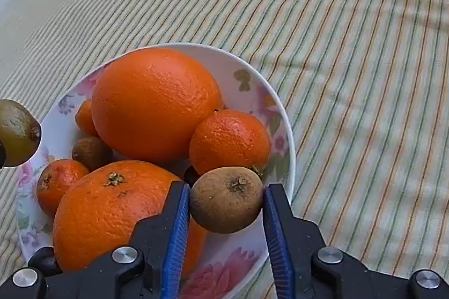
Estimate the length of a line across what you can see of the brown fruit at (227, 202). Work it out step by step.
Physical span ≈ 2.4 cm
Endpoints: (227, 167), (227, 233)
Span in the image = 233 - 167 = 66 px
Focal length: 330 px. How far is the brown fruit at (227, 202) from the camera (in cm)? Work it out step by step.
Distance from the camera = focal length * physical span / span in the image = 330 * 2.4 / 66 = 12.0 cm
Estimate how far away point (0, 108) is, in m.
0.137
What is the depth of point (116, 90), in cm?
16.2
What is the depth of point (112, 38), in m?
0.291
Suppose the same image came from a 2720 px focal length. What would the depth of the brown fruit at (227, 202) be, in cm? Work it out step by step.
Distance from the camera = focal length * physical span / span in the image = 2720 * 2.4 / 66 = 98.9 cm
